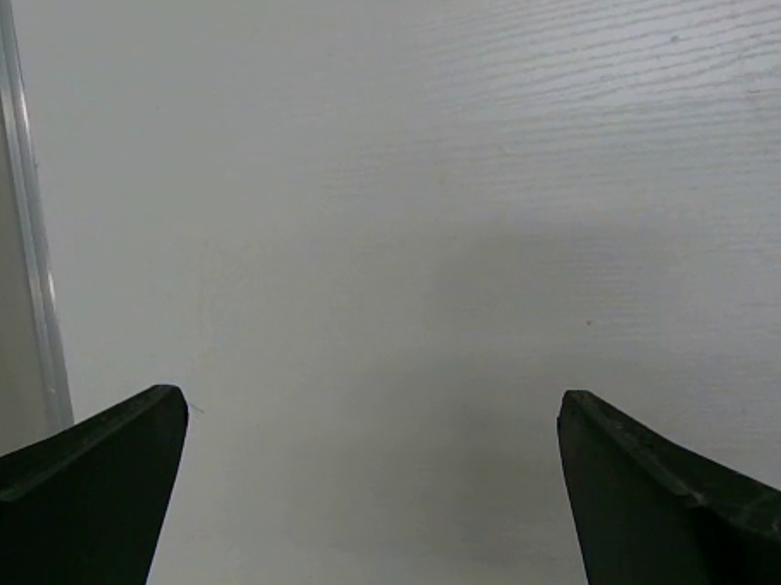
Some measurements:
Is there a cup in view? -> No, there's no cup.
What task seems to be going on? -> No clear task is visible; the open gripper is just over a bare pale surface.
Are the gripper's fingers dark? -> Yes, both fingers are black or very dark.
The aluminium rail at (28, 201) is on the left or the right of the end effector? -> Left
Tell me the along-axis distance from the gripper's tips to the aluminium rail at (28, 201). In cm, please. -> Around 22.6cm
